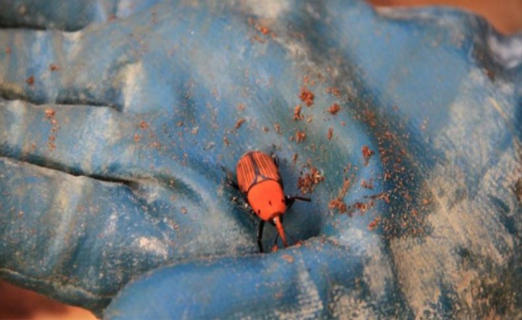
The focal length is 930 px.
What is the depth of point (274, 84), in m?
0.318
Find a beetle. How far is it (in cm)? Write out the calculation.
Pixel: (264, 191)
Opposite edges: (251, 151), (285, 246)
Size in pixels = √((285 − 251)² + (246 − 151)²) = 101 px
Real size ≈ 3.3 cm
Depth = focal length × real size / size in pixels = 930 × 3.3 / 101 = 30.4 cm
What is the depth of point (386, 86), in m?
0.327
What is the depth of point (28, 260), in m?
0.292
